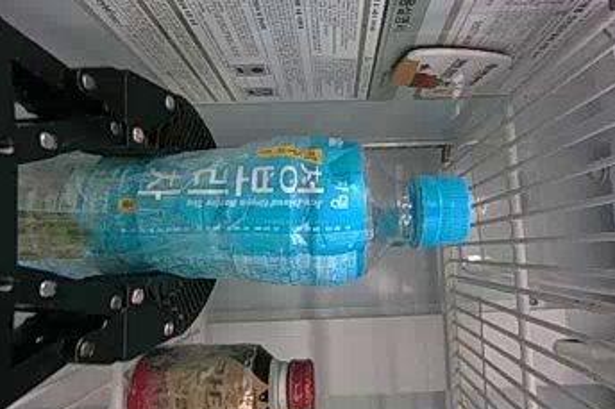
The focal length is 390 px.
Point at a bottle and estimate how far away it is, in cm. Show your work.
Pixel: (201, 386)
Edge pixels: (129, 386), (313, 386)
Apparent size = 313 − 129 = 184 px
True size ≈ 12.5 cm
Depth = focal length × true size / apparent size = 390 × 12.5 / 184 = 26.5 cm
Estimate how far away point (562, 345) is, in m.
0.426
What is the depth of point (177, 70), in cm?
24.6
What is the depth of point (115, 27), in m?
0.196
